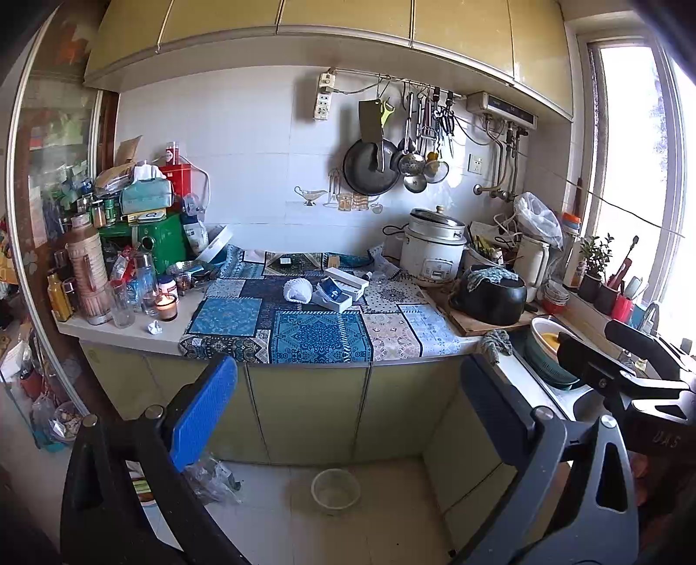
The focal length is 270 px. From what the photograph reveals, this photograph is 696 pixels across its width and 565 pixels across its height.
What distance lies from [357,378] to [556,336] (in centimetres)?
65.7

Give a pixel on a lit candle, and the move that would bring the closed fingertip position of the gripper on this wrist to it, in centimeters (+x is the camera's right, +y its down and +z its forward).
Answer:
[166,304], offset (-50.1, 3.3, 48.0)

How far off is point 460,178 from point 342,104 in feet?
1.96

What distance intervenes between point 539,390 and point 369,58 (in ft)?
3.60

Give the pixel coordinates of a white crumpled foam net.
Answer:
(298, 290)

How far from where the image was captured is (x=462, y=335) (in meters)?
0.71

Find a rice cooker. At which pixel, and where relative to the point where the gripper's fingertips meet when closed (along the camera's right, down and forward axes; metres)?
(433, 254), offset (0.300, -0.125, 0.784)

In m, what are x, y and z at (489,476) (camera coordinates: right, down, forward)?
(0.404, 0.566, 0.535)

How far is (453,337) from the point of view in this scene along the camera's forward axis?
2.314 ft

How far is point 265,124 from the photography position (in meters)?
0.86

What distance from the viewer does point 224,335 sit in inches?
24.36

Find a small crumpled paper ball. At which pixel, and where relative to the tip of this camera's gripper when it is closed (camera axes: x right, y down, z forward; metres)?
[155,327], offset (-0.514, 0.090, 0.436)

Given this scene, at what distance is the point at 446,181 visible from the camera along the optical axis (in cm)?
105.7

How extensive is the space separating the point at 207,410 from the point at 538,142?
1.47 metres

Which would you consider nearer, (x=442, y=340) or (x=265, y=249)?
(x=442, y=340)

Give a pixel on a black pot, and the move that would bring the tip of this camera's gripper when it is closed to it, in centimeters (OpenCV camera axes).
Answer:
[490, 296], offset (42.5, 1.3, 59.6)

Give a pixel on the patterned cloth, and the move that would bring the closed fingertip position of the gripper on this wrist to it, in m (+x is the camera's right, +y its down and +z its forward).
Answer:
(320, 337), offset (-0.072, 0.110, 0.534)

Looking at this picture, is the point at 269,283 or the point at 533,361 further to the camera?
the point at 269,283

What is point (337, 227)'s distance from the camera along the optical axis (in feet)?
3.54

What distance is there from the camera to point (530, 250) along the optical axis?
866 millimetres

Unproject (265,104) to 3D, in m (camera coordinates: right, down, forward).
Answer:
(-0.317, -0.668, 0.821)

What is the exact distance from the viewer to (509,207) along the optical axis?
114.7 centimetres
